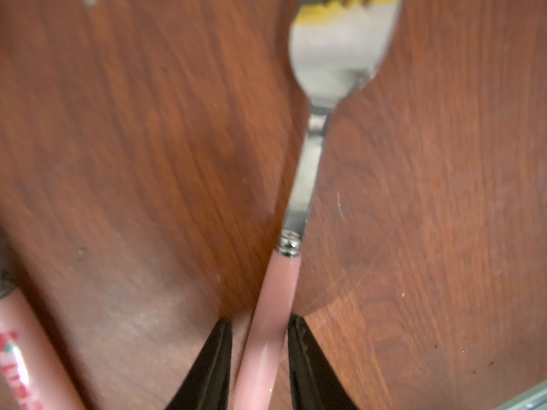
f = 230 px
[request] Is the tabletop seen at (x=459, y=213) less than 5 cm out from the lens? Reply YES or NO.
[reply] NO
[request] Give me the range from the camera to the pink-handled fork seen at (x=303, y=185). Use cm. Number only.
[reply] 7.9
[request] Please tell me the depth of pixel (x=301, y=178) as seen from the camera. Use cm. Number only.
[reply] 7.8
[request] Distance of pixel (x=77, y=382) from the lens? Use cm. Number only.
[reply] 8.6
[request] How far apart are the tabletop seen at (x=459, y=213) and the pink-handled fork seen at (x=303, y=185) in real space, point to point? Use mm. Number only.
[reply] 73
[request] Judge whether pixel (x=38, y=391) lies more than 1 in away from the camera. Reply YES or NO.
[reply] YES
